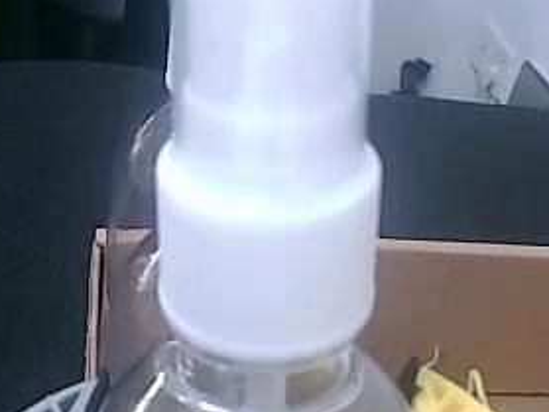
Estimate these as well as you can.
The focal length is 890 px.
farthest of the point at (524,66) and the point at (530,142): The point at (524,66).
the point at (459,359) range from camera: 26.4 centimeters.
more distant of the point at (431,156) / the point at (300,407): The point at (431,156).
the point at (10,391) distance from viewpoint: 24.8 centimeters.
depth reading for the point at (540,231): 37.8 centimeters.
the point at (300,407) to the point at (431,156) straight line: 32.7 centimeters.
